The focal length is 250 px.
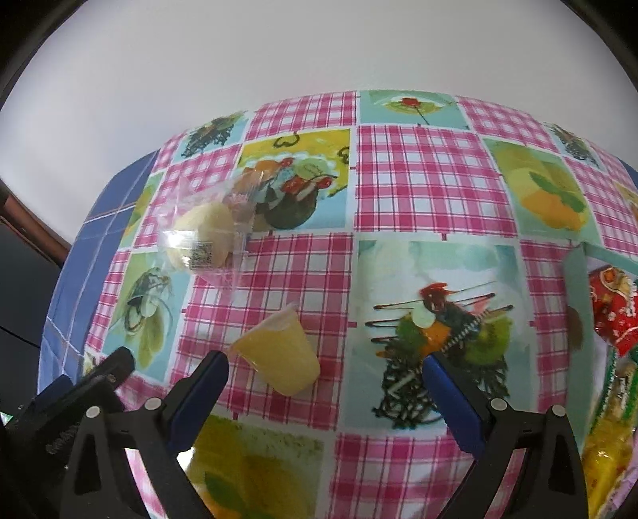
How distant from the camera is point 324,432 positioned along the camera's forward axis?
0.116m

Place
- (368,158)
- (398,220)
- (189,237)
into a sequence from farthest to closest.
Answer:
(368,158) → (398,220) → (189,237)

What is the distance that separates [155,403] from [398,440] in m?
0.115

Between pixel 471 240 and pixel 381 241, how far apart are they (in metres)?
0.063

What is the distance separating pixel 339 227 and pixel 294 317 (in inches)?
3.16

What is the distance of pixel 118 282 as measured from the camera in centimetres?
20.5

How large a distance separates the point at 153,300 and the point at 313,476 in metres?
0.188

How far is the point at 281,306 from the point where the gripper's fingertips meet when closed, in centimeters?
4.2

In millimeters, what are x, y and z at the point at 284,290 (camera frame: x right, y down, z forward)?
(-25, 6, 157)

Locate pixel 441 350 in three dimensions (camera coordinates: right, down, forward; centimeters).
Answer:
(6.6, 3.8, 12.2)

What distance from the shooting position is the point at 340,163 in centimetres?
18.9

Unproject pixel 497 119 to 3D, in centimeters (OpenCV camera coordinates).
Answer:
(19.7, -18.3, 17.9)

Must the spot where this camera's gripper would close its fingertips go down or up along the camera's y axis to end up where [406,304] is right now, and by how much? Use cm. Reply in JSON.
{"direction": "up", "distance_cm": 2.3}

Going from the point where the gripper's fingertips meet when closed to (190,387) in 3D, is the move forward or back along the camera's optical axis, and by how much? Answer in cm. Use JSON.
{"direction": "back", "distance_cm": 5.3}

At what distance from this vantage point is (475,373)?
111mm

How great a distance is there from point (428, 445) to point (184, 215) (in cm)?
20.5

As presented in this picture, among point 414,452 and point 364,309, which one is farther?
point 364,309

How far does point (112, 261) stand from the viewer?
0.226 m

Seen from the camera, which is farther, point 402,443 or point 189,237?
point 189,237

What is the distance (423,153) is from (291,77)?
19.7cm

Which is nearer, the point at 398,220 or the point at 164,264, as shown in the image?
the point at 398,220

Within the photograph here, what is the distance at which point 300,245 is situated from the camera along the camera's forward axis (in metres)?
0.168

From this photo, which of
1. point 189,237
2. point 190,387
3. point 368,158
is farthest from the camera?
point 368,158

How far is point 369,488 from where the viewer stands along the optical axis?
0.316ft

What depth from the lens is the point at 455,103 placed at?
0.197 m

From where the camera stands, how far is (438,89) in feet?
0.681

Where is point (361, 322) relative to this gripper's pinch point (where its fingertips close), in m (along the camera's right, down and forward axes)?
(0.020, -0.013, 0.009)
